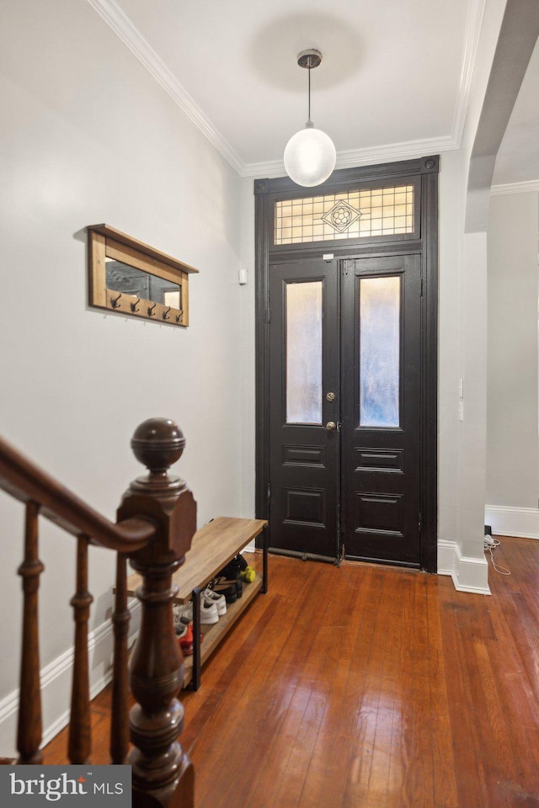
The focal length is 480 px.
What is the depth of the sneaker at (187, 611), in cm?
236.5
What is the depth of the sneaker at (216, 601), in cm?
247.2
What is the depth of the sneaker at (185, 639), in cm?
215.2
